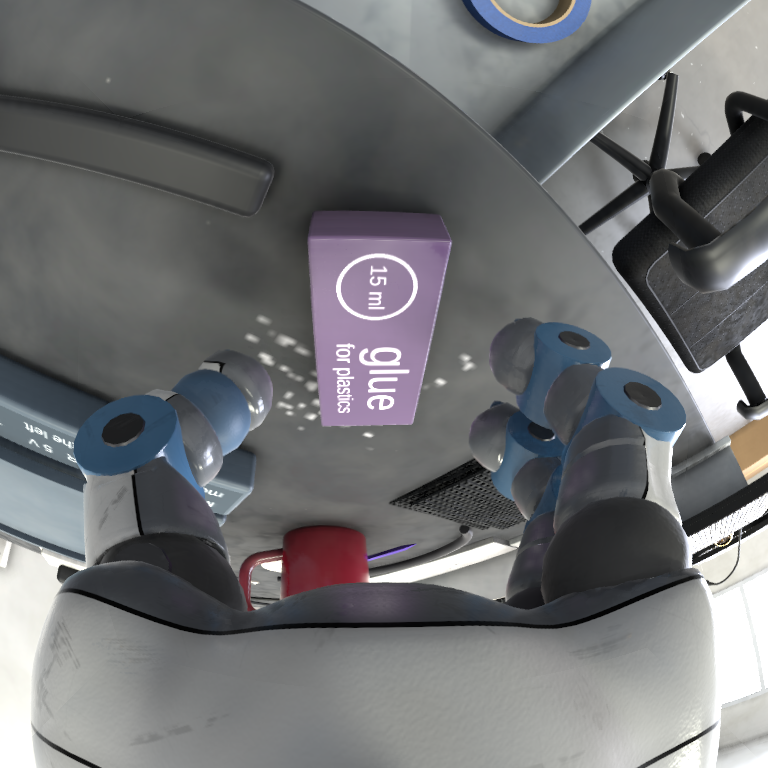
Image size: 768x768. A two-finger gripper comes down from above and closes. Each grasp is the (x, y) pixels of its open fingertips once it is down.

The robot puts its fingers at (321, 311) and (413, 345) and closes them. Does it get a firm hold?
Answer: No

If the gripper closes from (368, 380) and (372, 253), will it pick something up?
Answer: No

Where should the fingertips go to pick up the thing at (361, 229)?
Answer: [[286, 327], [452, 326]]

